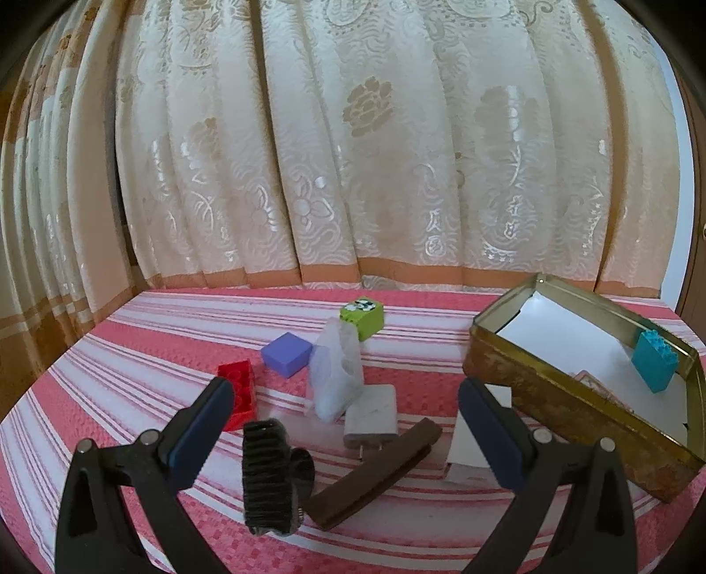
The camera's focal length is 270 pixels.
Of the pair the brown bar and the white charger, the one farther out is the white charger.
Ranking the gold tin and the green block @ 362,316 by depth, the farther comes out as the green block.
From the camera's viewpoint, the farther of the black ribbed gear and the purple block @ 287,353 is the purple block.
